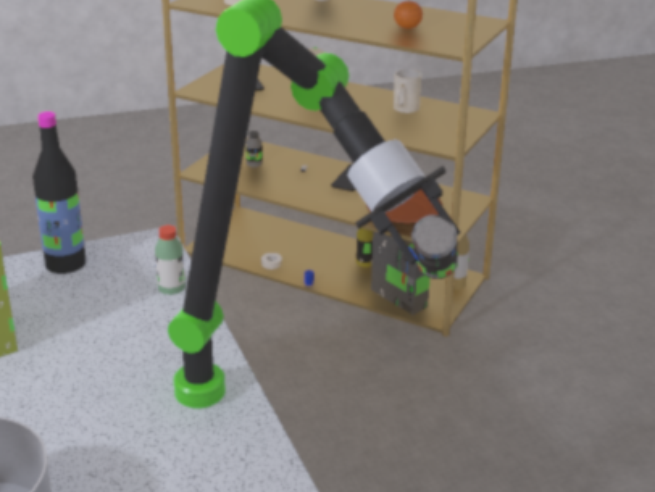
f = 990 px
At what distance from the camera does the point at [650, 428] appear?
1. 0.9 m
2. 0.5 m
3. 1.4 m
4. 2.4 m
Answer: 4.
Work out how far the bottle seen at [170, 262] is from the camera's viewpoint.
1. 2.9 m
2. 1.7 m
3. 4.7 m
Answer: 2.
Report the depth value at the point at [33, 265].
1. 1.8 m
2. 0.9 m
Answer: 1.
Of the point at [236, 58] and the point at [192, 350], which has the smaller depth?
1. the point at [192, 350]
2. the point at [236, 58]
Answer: 2.
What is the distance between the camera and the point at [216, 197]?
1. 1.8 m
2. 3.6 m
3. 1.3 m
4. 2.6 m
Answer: 3.
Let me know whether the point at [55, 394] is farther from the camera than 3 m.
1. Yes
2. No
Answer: 2.
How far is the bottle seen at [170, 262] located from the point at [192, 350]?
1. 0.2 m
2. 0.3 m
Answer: 2.
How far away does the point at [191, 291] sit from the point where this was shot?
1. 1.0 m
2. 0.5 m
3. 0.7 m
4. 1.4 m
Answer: 4.
